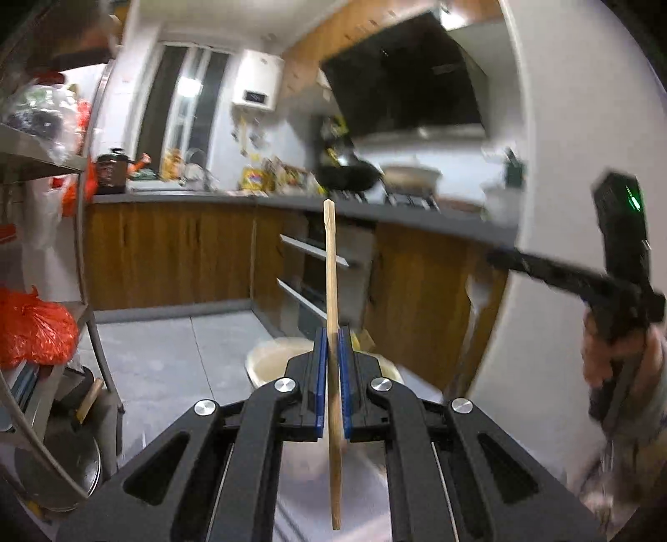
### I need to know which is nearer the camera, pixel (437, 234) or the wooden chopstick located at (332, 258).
For pixel (437, 234) versus the wooden chopstick located at (332, 258), closer to the camera is the wooden chopstick located at (332, 258).

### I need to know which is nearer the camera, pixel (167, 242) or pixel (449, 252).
For pixel (167, 242) versus pixel (449, 252), closer to the camera is pixel (449, 252).

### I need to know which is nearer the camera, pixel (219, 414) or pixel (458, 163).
For pixel (219, 414) versus pixel (458, 163), closer to the camera is pixel (219, 414).

